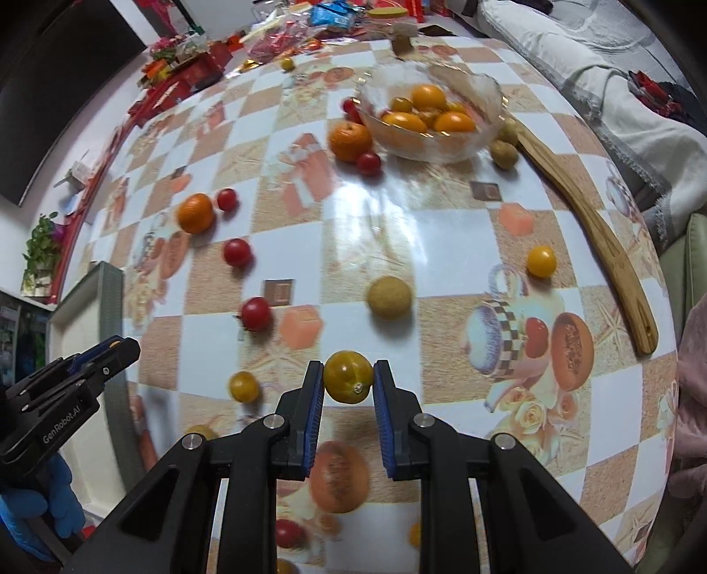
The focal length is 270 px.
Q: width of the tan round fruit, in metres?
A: 0.028 m.
